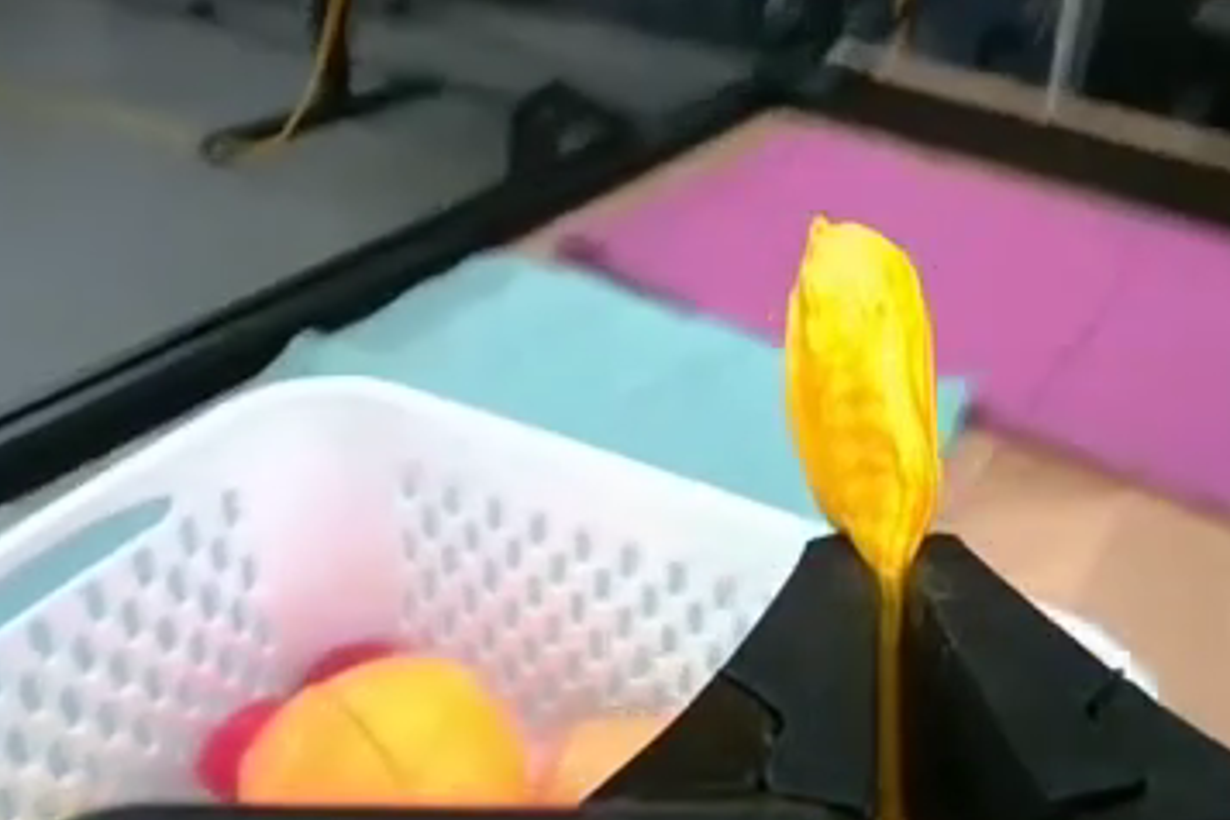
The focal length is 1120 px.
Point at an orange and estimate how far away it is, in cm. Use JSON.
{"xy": [394, 735], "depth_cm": 20.6}
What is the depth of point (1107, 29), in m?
0.951
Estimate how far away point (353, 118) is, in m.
2.966
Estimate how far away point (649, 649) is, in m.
0.245
